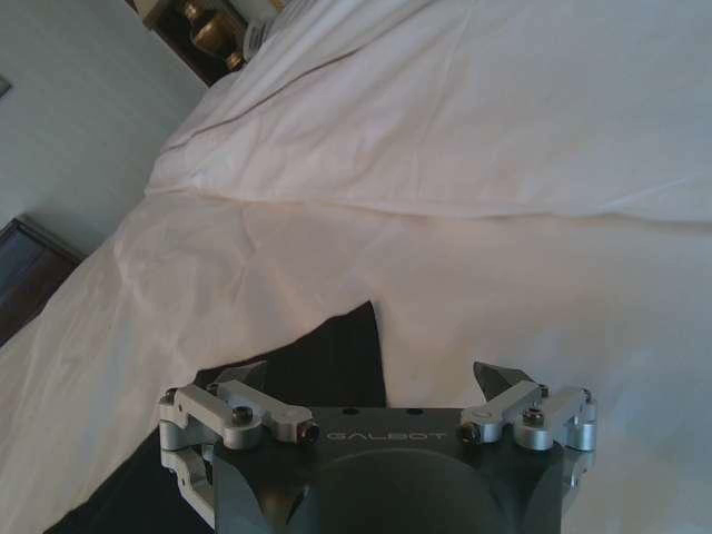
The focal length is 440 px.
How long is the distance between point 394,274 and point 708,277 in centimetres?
18.7

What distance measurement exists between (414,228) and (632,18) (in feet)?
0.595

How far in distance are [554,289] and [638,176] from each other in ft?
0.214

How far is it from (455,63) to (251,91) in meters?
0.488

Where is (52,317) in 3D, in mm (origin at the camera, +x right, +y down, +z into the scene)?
(-739, 116, 1076)

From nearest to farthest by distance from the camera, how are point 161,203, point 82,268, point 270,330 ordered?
point 270,330, point 161,203, point 82,268

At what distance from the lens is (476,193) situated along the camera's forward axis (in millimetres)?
267

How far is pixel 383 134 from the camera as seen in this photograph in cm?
35.4

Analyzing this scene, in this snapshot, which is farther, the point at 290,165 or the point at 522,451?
the point at 290,165

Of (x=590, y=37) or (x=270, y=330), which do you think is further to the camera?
(x=270, y=330)

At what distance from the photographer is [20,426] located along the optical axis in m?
0.667

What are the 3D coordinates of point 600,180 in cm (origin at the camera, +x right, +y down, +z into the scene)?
(12.0, -4.3, 20.7)

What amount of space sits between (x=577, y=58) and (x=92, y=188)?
3.416m

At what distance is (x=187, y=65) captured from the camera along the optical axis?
10.375 feet

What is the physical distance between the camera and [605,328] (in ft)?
0.646

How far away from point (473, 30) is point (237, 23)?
2229 millimetres

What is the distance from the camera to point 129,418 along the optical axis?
47.4 centimetres

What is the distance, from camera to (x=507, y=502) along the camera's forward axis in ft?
0.311

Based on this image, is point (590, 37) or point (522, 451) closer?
point (522, 451)

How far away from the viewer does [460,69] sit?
0.297 meters

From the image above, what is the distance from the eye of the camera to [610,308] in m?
0.200

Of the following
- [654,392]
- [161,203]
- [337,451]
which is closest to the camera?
[337,451]

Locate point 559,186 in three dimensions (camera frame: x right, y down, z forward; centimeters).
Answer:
(10.8, -4.4, 22.4)
